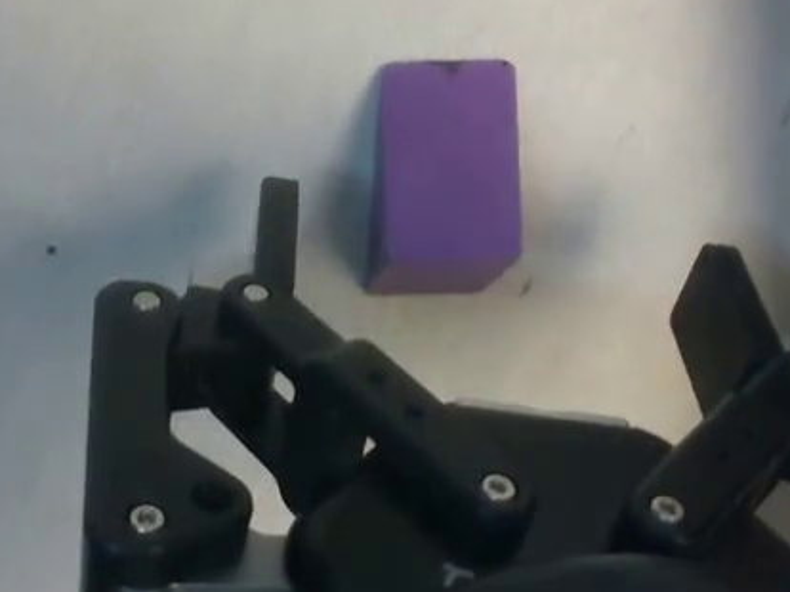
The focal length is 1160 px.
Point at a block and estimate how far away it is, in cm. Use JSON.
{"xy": [449, 216], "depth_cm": 24.8}
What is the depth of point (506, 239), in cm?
24.8
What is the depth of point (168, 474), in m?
0.150
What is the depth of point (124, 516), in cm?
14.3
